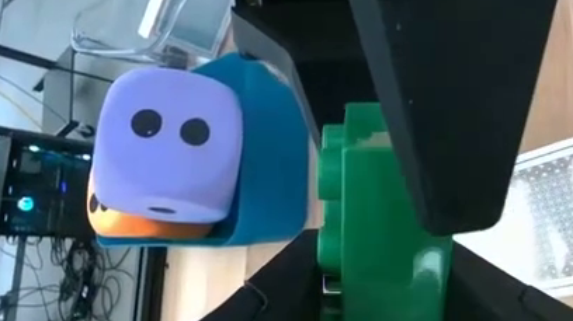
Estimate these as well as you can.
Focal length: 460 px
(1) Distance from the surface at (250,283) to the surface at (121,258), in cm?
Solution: Roughly 252.0 cm in a straight line.
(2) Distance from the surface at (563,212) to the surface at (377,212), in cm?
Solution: Roughly 17.2 cm in a straight line.
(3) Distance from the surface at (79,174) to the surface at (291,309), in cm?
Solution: Roughly 272.6 cm in a straight line.
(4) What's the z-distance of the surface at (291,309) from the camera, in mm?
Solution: The depth is 67 mm.
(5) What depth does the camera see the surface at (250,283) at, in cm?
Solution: Roughly 7.7 cm from the viewpoint.
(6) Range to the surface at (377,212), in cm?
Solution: That's 7.8 cm.
